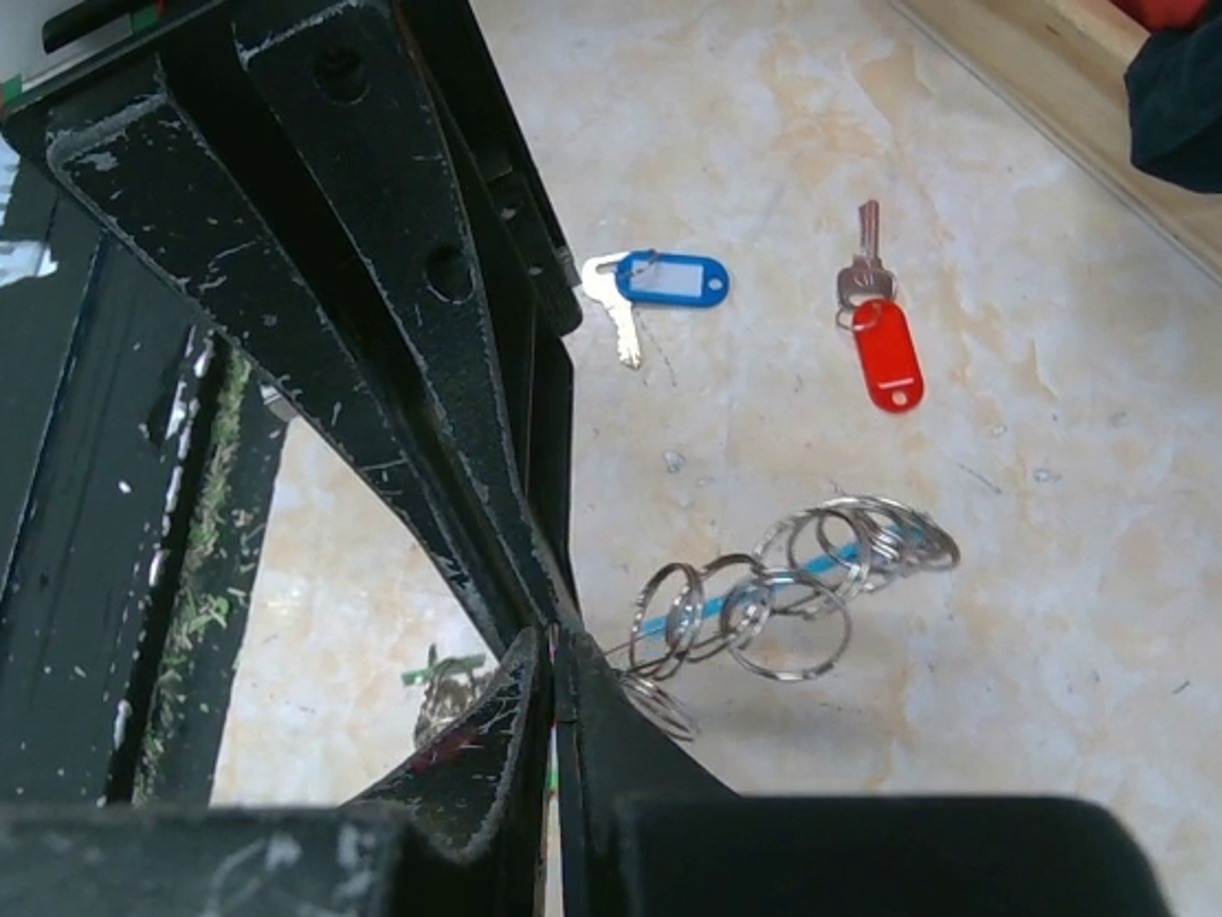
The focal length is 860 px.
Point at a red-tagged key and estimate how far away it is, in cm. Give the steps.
Pixel: (878, 324)
Edges: (872, 299), (903, 412)
Size in pixels = √((903 - 872)² + (412 - 299)²) = 117 px
Real size ≈ 4.9 cm
Distance = focal length × real size / size in pixels = 860 × 4.9 / 117 = 36.0 cm
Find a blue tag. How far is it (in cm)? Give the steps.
Pixel: (653, 275)
Edges: (615, 274), (727, 284)
Size in pixels = √((727 - 615)² + (284 - 274)²) = 112 px
Real size ≈ 4.7 cm
Distance = focal length × real size / size in pixels = 860 × 4.7 / 112 = 36.1 cm
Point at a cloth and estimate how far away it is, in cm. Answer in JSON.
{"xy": [1205, 86], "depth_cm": 24.9}
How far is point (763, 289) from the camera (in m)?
0.362
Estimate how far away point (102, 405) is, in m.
0.371
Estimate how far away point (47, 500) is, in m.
0.362
